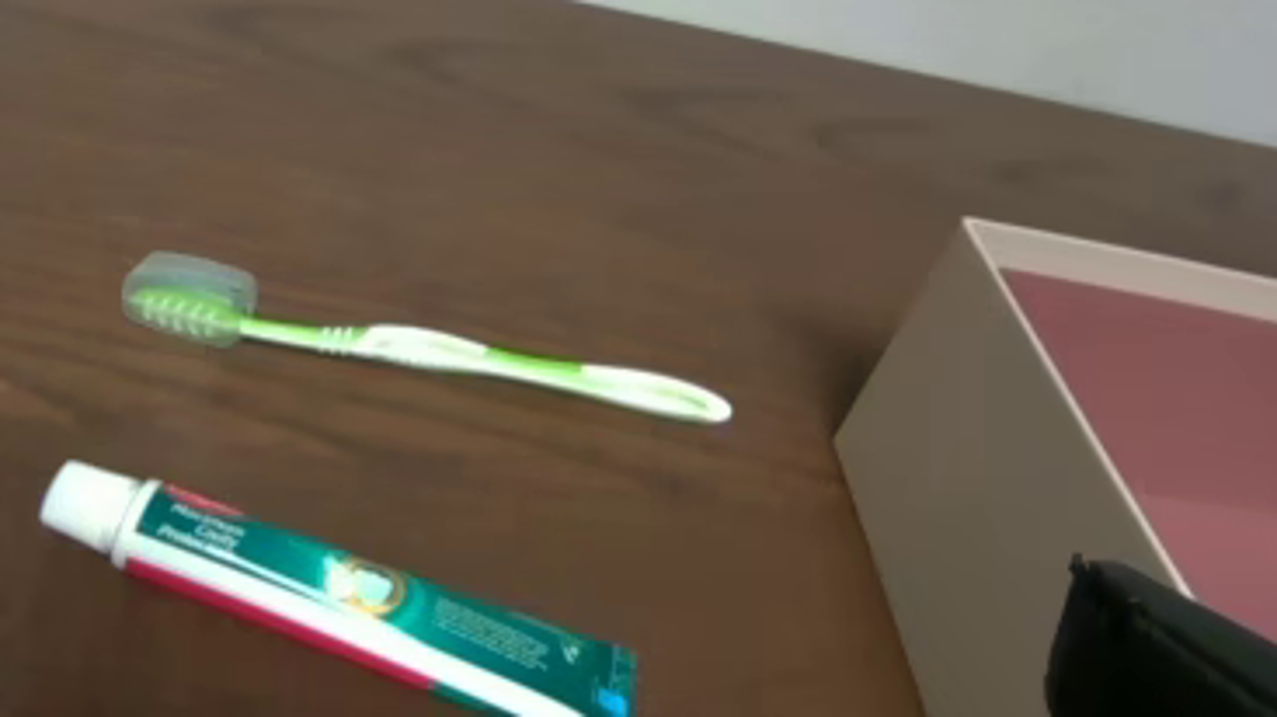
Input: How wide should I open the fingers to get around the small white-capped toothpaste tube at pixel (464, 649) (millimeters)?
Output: 20 mm.
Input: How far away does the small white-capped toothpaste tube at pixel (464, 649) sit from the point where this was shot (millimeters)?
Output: 258 mm.
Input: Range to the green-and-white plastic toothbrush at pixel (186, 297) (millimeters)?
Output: 332 mm.
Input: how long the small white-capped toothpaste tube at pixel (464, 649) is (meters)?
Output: 0.14 m.
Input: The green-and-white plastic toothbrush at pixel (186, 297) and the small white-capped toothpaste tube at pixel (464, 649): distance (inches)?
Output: 5 in.
